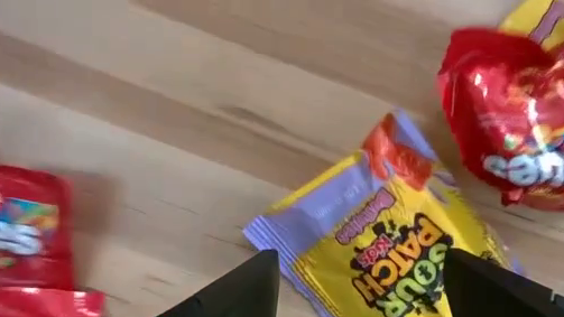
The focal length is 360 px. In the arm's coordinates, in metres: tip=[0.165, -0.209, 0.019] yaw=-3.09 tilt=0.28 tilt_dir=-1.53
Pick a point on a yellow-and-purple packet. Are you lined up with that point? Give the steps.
Yellow-and-purple packet: pixel (363, 231)
Where the gripper would land: (360, 246)
Offset right in the picture ≈ 0.000 m
Offset up in the picture ≈ 0.005 m
Picture right, in the arm's axes = (cos(yaw), sin(yaw)) = (cos(-3.09), sin(-3.09)) = (-0.999, -0.052)
Picture up, in the arm's axes = (-sin(yaw), cos(yaw)) = (0.052, -0.999)
Move = offset right · picture right + offset up · picture up = 0.000 · (-0.999, -0.052) + 0.005 · (0.052, -0.999) = (0.000, -0.005) m
Goal = tip + move = (0.165, -0.209) + (0.000, -0.005) = (0.165, -0.214) m
Length of the move = √(0.000² + (-0.005)²) = 0.005 m
Lined up (within 0.02 m)? 0.005 < 0.02, so yes
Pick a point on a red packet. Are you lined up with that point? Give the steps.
Red packet: pixel (543, 106)
Where the gripper would land: (360, 246)
Offset right in the picture ≈ 0.060 m
Offset up in the picture ≈ 0.049 m
Picture right, in the arm's axes = (cos(yaw), sin(yaw)) = (cos(-3.09), sin(-3.09)) = (-0.999, -0.052)
Picture up, in the arm's axes = (-sin(yaw), cos(yaw)) = (0.052, -0.999)
Move = offset right · picture right + offset up · picture up = 0.060 · (-0.999, -0.052) + 0.049 · (0.052, -0.999) = (-0.057, -0.052) m
Goal = tip + move = (0.165, -0.209) + (-0.057, -0.052) = (0.108, -0.261) m
Length of the move = √((-0.057)² + (-0.052)²) = 0.077 m
Lined up (within 0.02 m)? 0.077 ≥ 0.02, so no
